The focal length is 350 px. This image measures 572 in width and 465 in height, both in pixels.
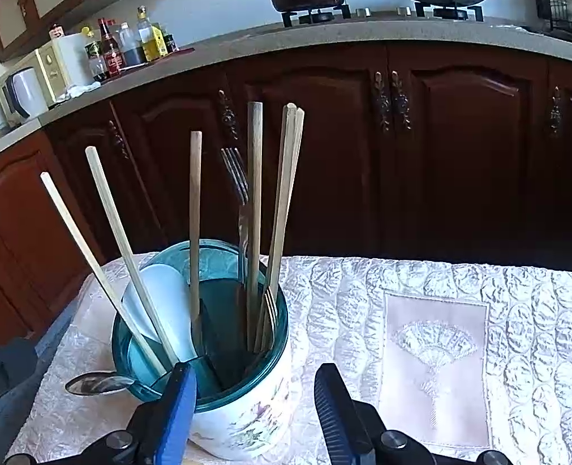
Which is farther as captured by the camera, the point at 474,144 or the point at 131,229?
the point at 131,229

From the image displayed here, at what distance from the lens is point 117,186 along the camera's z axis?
1141 millimetres

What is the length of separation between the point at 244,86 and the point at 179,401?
34.11 inches

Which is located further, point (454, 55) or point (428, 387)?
point (454, 55)

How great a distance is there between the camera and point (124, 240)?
211 mm

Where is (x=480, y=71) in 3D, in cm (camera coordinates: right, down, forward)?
(45.0, -38.4, 65.4)

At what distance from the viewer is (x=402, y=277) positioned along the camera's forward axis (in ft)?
1.033

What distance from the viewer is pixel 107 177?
1.126m

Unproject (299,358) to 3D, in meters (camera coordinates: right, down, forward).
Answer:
(0.014, 0.117, 0.313)

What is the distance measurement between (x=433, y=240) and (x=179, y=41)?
4.177 feet

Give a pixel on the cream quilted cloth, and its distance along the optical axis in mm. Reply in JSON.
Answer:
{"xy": [529, 337], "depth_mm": 256}

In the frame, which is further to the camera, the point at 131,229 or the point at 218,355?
the point at 131,229

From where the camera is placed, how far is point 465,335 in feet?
0.914

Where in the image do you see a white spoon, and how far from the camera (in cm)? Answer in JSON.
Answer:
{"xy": [162, 297], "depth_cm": 24.2}

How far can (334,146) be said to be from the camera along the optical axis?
2.872 ft

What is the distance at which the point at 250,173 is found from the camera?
22.0cm

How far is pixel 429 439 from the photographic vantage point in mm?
225

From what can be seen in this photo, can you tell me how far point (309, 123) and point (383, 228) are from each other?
354 millimetres

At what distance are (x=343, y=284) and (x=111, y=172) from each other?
1056 mm

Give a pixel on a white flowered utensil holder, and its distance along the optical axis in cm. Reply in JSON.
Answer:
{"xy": [246, 422], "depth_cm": 19.5}
